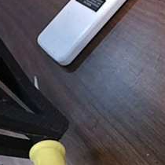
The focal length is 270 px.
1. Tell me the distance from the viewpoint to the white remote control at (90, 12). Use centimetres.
28 centimetres.
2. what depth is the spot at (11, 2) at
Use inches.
About 15 inches.
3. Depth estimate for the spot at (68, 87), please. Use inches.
The camera is 11 inches from the spot at (68, 87).
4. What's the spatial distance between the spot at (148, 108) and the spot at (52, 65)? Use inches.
I get 5 inches.
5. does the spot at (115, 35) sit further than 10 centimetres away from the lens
yes
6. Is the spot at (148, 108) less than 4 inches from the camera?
no
